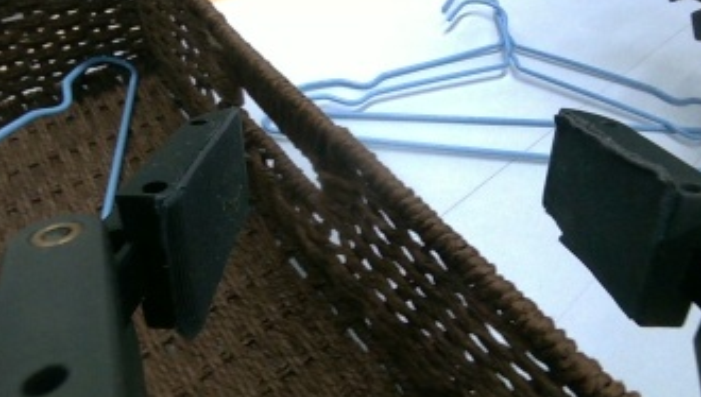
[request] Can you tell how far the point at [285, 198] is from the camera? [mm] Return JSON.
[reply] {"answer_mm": 240}
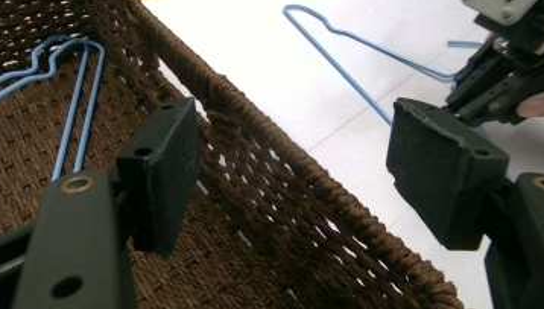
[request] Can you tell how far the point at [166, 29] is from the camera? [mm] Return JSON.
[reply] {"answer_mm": 200}
